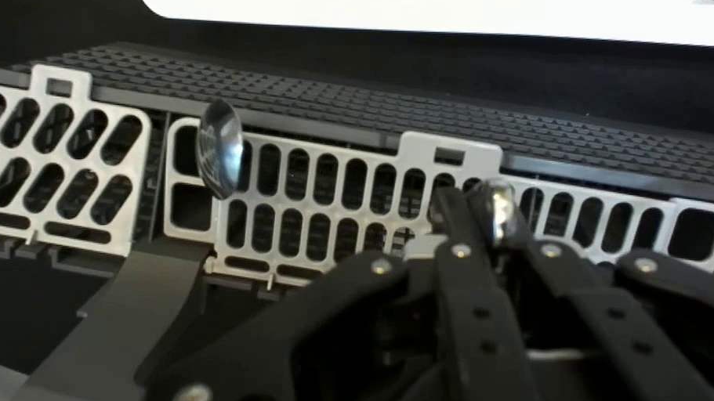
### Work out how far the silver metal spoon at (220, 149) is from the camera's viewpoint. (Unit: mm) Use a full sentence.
The distance from the camera to the silver metal spoon at (220, 149) is 211 mm.

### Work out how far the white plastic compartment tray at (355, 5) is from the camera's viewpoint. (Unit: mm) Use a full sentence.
The distance from the camera to the white plastic compartment tray at (355, 5) is 340 mm.

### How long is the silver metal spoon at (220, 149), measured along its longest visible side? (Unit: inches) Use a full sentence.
The longest visible dimension of the silver metal spoon at (220, 149) is 1.5 in.

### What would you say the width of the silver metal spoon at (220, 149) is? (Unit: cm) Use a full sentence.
A gripper closing on the silver metal spoon at (220, 149) needs an opening of about 1.7 cm.

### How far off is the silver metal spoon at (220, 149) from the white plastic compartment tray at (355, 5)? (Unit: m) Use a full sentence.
The Euclidean distance from the white plastic compartment tray at (355, 5) to the silver metal spoon at (220, 149) measures 0.164 m.

